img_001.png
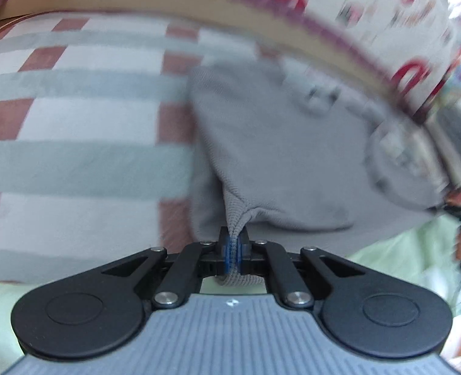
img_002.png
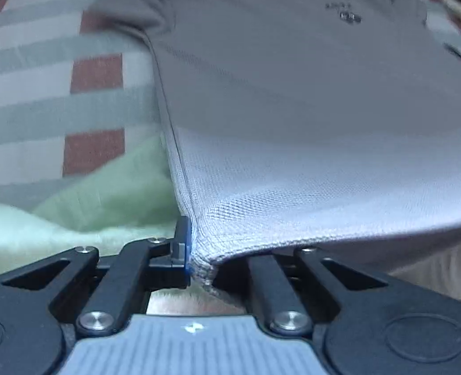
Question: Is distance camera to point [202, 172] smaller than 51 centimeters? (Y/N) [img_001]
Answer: Y.

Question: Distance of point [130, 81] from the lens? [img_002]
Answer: Approx. 38.8 centimeters.

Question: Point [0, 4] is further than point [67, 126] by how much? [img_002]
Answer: Approx. 11.3 centimeters.

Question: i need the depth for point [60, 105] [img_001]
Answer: Approx. 20.1 centimeters.

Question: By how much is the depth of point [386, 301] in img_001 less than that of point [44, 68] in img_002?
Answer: 33.1 centimeters.

